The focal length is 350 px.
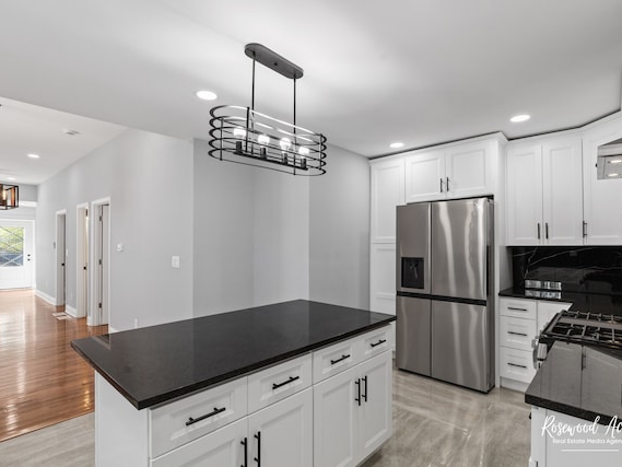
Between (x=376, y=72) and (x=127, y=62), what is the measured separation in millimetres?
1496

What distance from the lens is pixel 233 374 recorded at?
1.35m

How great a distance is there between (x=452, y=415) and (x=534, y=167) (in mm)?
2447

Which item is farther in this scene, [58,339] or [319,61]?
[58,339]

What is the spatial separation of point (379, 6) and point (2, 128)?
5.25 meters

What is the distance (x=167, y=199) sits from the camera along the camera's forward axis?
3961 mm

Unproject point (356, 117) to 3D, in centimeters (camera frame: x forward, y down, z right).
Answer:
(299, -100, 40)

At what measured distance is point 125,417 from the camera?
4.31 feet

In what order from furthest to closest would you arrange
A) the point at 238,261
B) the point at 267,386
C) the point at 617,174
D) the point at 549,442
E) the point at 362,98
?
the point at 238,261
the point at 362,98
the point at 617,174
the point at 267,386
the point at 549,442

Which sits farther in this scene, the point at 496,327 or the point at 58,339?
the point at 58,339

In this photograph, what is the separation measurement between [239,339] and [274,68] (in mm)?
1552

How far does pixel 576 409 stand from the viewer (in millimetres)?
1045

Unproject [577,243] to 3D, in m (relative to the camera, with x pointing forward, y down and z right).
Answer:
(3.15, 0.09, 2.44)

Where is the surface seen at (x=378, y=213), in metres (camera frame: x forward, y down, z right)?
(4.25, -0.24, 0.83)

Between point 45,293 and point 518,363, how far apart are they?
32.0 ft

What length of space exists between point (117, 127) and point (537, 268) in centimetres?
544

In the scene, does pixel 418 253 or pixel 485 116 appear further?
pixel 418 253

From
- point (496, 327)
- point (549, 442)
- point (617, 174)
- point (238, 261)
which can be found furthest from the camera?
point (238, 261)

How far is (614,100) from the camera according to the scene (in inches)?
103

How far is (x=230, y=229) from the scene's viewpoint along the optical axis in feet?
12.8

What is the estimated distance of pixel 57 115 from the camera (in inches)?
162

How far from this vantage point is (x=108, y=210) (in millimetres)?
5570

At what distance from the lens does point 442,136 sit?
351 cm
